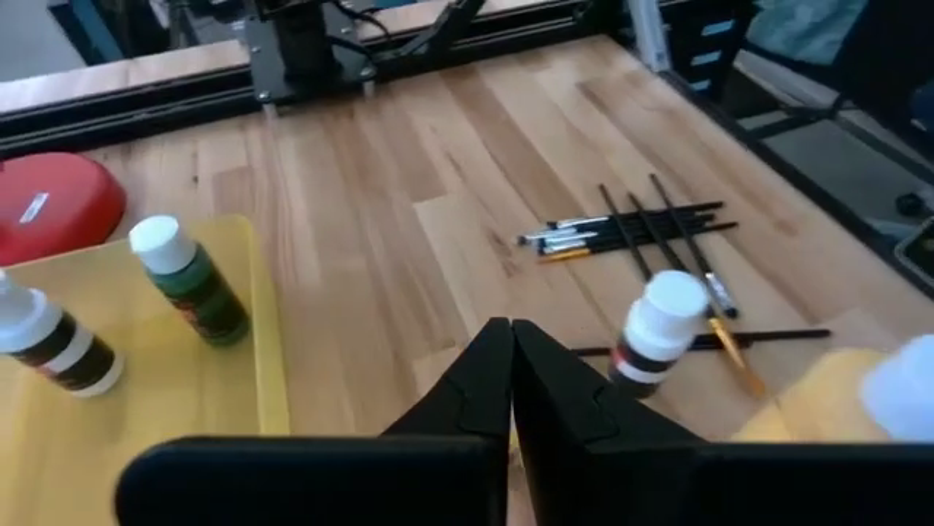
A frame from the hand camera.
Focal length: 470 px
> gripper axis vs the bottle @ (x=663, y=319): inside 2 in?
nope
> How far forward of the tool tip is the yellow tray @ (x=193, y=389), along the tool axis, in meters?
0.164 m
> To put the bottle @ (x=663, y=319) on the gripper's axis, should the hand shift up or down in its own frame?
down
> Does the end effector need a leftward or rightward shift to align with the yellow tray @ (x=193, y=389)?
left
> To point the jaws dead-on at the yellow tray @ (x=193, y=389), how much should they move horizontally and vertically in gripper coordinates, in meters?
0.192 m left, then 0.124 m down
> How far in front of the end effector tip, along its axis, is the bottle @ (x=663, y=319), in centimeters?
10.6 cm
